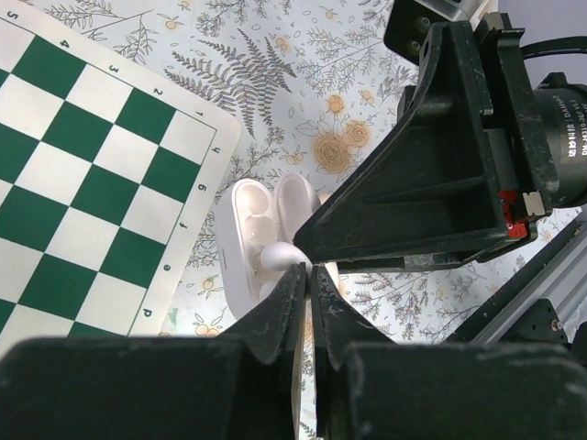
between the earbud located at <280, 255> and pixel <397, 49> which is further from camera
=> Pixel <397, 49>
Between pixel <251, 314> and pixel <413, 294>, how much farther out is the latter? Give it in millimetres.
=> Approximately 319 mm
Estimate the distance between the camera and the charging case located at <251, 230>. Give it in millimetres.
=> Approximately 174 mm
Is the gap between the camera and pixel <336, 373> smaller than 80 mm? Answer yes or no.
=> Yes
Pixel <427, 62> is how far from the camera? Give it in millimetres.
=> Approximately 166 mm
